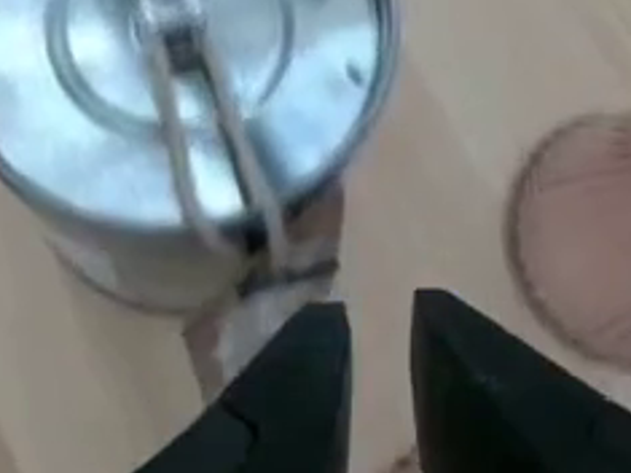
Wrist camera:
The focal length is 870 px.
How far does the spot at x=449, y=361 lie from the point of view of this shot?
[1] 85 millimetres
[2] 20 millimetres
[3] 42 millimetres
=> [1] 85 millimetres
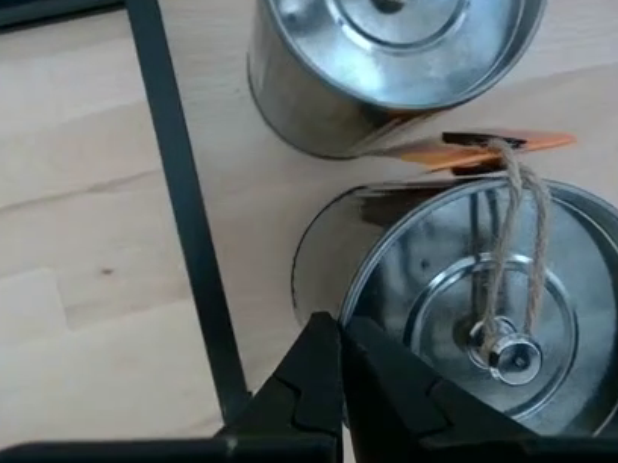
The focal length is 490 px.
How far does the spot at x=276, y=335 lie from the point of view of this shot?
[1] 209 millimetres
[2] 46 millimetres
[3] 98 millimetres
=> [1] 209 millimetres
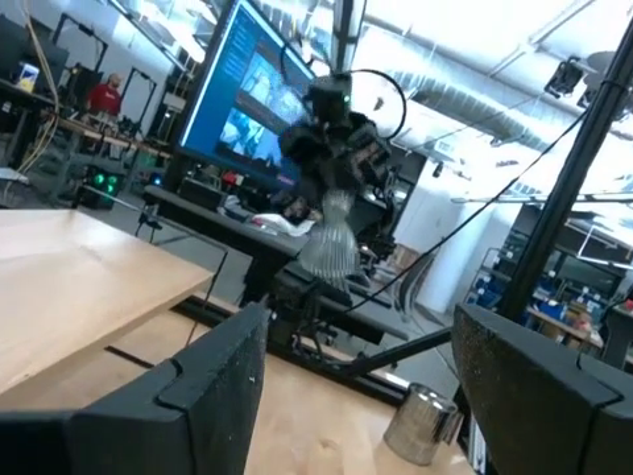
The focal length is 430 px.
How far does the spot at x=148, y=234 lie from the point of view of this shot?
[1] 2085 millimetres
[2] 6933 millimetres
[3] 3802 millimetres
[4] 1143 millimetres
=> [4] 1143 millimetres
